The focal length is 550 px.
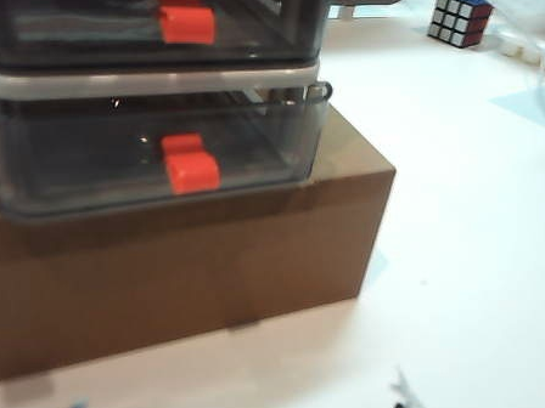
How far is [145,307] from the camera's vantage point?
27.2 centimetres

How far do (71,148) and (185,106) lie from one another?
4.8 centimetres

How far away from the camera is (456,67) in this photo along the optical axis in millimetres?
737

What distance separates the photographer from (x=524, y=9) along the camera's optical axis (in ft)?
2.391

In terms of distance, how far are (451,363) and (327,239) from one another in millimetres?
97

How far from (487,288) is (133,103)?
0.261 meters

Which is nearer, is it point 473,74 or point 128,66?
point 128,66

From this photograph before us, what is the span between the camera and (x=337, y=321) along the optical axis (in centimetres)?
32.0

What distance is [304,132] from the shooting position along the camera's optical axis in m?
0.252

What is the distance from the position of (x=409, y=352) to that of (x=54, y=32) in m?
0.237

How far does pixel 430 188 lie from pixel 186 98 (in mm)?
289

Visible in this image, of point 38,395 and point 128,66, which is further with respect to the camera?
point 38,395

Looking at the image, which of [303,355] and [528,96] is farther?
[528,96]

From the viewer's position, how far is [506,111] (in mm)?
631

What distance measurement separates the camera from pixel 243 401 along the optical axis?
26.7 centimetres

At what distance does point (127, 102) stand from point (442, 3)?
2.331ft

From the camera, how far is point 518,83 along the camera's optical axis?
720mm

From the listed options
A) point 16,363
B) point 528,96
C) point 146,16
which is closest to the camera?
point 146,16

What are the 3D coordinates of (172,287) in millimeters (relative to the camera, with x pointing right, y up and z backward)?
(-49, -41, -274)

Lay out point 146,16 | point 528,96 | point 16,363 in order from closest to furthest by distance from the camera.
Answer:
1. point 146,16
2. point 16,363
3. point 528,96

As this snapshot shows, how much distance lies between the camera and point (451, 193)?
0.461 metres

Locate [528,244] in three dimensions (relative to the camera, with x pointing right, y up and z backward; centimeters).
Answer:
(19.4, -3.1, -41.2)

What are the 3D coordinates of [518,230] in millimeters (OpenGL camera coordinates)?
(193, -21, -427)
